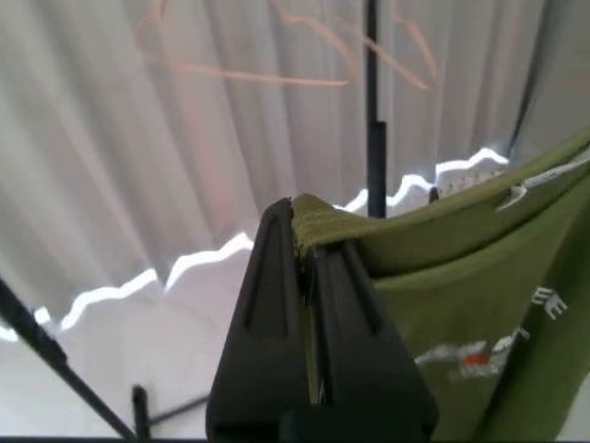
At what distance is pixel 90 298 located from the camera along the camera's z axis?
1.47m

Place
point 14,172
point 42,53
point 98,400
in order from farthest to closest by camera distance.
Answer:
point 14,172, point 42,53, point 98,400

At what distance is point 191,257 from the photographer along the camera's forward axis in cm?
155.8

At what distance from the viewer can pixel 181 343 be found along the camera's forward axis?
130.3cm

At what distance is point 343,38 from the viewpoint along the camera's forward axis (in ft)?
4.20

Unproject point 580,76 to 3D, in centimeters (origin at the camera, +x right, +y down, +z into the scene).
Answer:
(90.4, -45.9, 133.2)

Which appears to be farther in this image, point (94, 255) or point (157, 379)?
point (94, 255)

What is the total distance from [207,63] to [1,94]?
561 millimetres

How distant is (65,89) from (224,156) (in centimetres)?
51.4

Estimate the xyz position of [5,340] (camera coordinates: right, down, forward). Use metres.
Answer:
(-1.073, 0.442, 1.380)

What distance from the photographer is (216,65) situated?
117.0 centimetres

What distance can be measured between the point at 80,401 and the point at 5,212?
25.12 inches

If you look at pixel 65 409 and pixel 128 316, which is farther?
pixel 128 316

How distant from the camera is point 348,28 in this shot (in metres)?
1.27

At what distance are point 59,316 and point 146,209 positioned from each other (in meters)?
0.53

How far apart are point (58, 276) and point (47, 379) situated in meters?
0.35

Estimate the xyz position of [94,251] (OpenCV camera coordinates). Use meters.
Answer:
(-0.715, 0.108, 1.361)

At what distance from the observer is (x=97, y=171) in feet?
3.96

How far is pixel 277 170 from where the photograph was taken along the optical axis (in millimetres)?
1455

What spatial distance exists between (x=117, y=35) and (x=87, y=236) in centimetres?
67.2

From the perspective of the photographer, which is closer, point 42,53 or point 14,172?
point 42,53

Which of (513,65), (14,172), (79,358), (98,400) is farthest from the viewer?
(513,65)

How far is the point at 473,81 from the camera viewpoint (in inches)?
62.66
